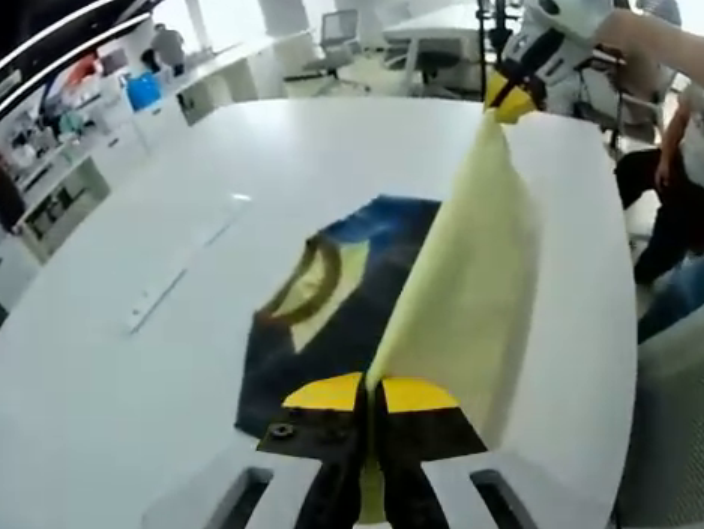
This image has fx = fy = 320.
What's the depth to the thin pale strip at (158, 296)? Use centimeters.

40.5 cm

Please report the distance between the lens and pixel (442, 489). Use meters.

0.054 m

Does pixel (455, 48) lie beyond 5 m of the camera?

no

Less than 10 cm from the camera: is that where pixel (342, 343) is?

no

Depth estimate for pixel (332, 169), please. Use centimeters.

52.6 cm

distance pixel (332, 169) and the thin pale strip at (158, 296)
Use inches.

13.8 in

